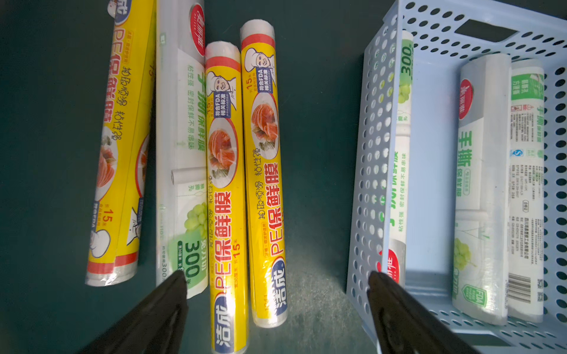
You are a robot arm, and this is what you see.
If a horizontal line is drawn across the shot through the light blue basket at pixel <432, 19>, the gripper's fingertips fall below it.
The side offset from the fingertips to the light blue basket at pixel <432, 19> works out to 16.8 cm right.
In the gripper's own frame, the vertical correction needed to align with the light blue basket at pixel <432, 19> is 13.0 cm up.
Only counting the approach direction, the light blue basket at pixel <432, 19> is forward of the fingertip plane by 20.6 cm.
